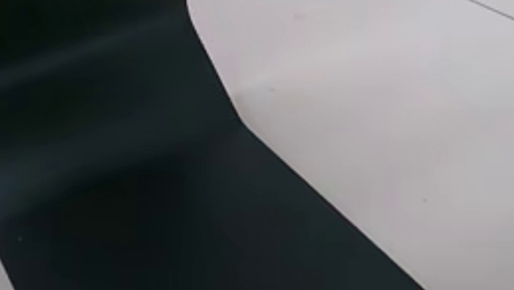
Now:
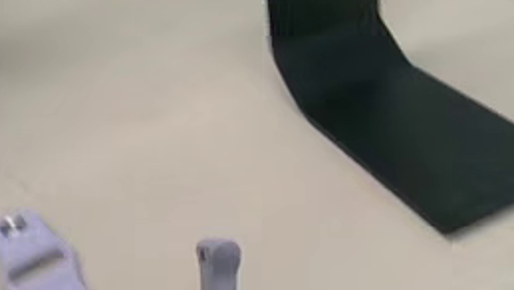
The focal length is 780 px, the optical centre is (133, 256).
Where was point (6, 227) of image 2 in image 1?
out of view
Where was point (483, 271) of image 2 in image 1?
out of view
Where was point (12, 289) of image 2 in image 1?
out of view
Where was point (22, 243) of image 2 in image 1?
out of view
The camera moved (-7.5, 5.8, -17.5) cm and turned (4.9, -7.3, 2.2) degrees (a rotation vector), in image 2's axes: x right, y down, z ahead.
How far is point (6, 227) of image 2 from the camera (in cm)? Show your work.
In image 1: out of view, so can't triangulate
Estimated depth ≈ 29.6 cm
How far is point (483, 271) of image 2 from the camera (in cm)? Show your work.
In image 1: out of view, so can't triangulate
Estimated depth ≈ 22.9 cm
